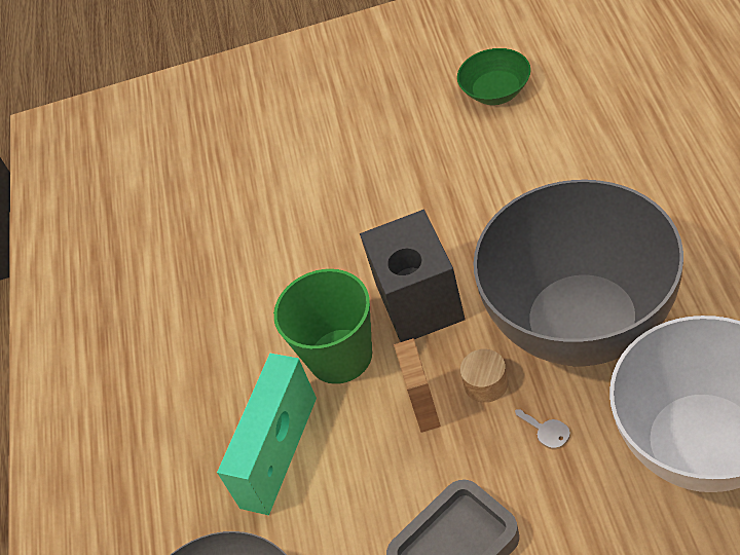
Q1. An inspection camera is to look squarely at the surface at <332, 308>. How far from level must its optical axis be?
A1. 10 degrees.

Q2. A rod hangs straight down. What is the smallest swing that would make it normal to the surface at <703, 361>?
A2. 65 degrees.

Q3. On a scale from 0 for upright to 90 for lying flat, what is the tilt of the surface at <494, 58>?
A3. 31 degrees.

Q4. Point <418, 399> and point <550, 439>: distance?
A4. 115 mm.

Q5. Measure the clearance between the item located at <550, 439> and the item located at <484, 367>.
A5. 20 mm.

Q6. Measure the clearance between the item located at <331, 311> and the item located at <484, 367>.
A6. 85 mm.

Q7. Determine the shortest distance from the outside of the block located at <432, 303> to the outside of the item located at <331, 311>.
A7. 13 mm.

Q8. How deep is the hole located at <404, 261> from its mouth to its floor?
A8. 28 mm.

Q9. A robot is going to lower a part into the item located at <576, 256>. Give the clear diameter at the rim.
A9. 167 mm.

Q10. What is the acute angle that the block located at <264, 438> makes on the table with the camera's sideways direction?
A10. 71 degrees.

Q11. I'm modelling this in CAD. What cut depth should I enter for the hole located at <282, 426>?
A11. 7 mm.

